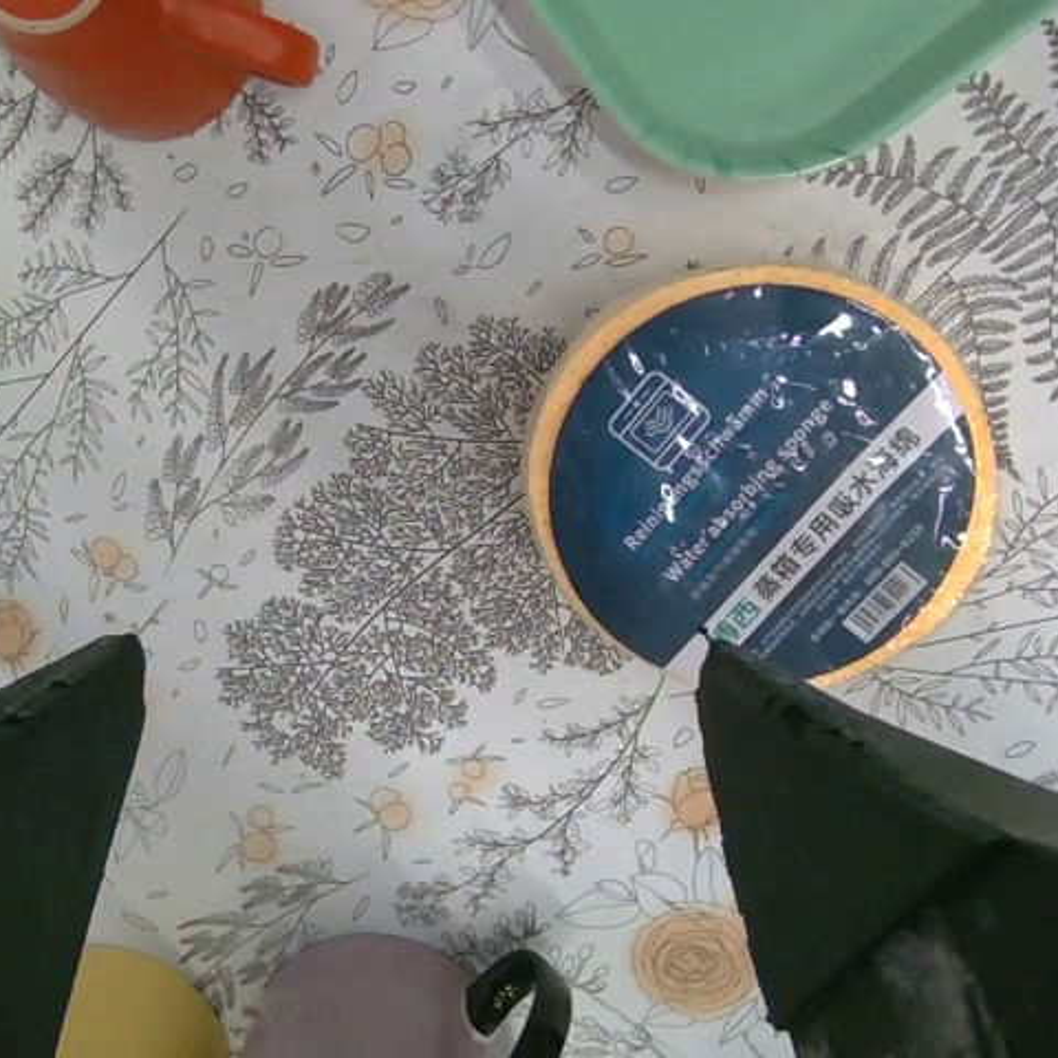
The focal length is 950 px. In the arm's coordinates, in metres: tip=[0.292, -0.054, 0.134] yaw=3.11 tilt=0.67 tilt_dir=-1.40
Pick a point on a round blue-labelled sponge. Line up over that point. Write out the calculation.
Round blue-labelled sponge: at (763, 468)
Spot straight below the gripper: (489, 513)
Offset right in the picture ≈ 0.066 m
Offset up in the picture ≈ 0.019 m
Picture right, in the arm's axes = (cos(yaw), sin(yaw)) = (cos(3.11), sin(3.11)) = (-1.000, 0.032)
Picture up, in the arm's axes = (-sin(yaw), cos(yaw)) = (-0.032, -1.000)
Move = offset right * picture right + offset up * picture up = 0.066 * (-1.000, 0.032) + 0.019 * (-0.032, -1.000) = (-0.067, -0.017) m
Goal = tip + move = (0.292, -0.054) + (-0.067, -0.017) = (0.225, -0.071) m
Length of the move = sqrt((-0.067)^2 + (-0.017)^2) = 0.069 m
Lined up to begin with (within 0.02 m)? 0.069 >= 0.02, so no
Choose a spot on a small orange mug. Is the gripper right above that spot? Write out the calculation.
Small orange mug: at (131, 56)
Spot straight below the gripper: (489, 513)
Offset right in the picture ≈ -0.080 m
Offset up in the picture ≈ 0.112 m
Picture right, in the arm's axes = (cos(yaw), sin(yaw)) = (cos(3.11), sin(3.11)) = (-1.000, 0.032)
Picture up, in the arm's axes = (-sin(yaw), cos(yaw)) = (-0.032, -1.000)
Move = offset right * picture right + offset up * picture up = -0.080 * (-1.000, 0.032) + 0.112 * (-0.032, -1.000) = (0.076, -0.115) m
Goal = tip + move = (0.292, -0.054) + (0.076, -0.115) = (0.368, -0.169) m
Length of the move = sqrt(0.076^2 + (-0.115)^2) = 0.138 m
Lined up (within 0.02 m)? 0.138 >= 0.02, so no
